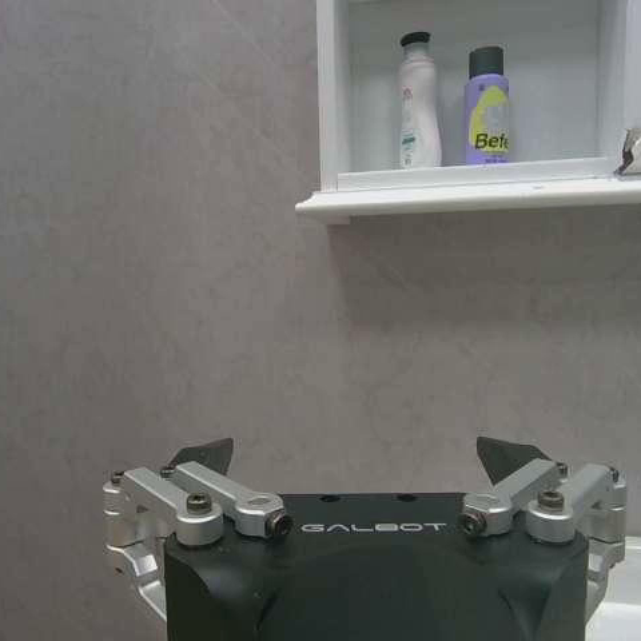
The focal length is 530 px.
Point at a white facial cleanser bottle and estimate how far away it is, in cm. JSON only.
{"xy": [419, 100], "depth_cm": 54.8}
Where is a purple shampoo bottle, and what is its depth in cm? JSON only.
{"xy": [488, 108], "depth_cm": 52.2}
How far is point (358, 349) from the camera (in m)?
0.632
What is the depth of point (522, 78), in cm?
57.0
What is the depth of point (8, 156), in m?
0.733
